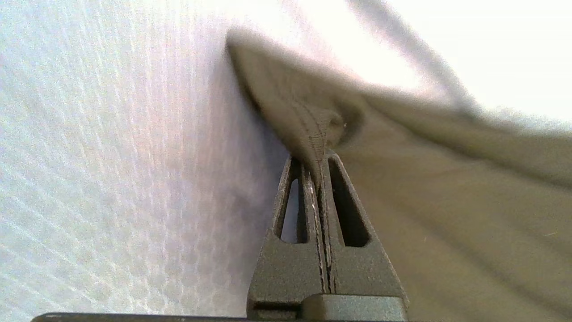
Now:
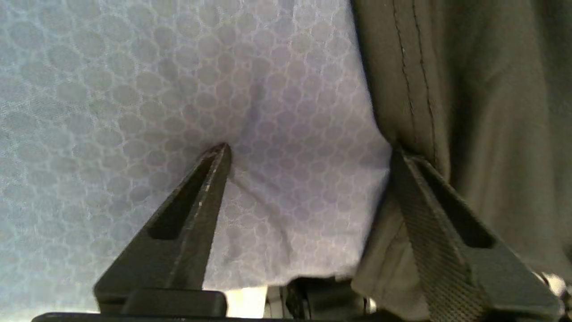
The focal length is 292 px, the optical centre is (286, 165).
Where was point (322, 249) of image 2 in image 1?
out of view
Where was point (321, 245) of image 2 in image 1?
out of view
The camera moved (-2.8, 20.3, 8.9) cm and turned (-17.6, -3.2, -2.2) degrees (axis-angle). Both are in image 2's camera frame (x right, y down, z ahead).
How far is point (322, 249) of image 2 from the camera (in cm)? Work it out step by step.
Match in image 1: out of view, so can't triangulate
Depth by eye ~ 14.2 cm
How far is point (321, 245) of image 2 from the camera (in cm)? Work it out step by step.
Match in image 1: out of view, so can't triangulate
Depth by eye ~ 14.2 cm
